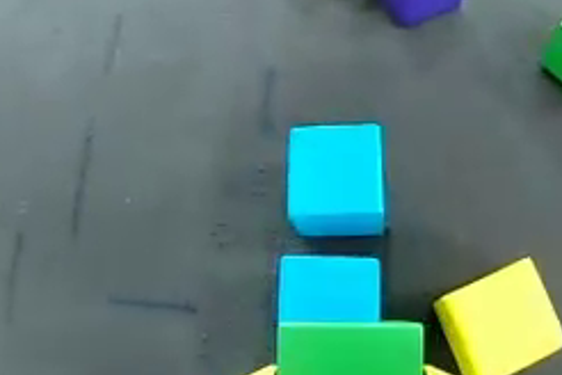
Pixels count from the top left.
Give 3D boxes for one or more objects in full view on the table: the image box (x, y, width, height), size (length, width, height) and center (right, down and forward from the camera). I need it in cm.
blue cube: [288, 123, 98, 115], [3.4, 3.0, 3.0], [2.0, 0.1, 16.5] cm

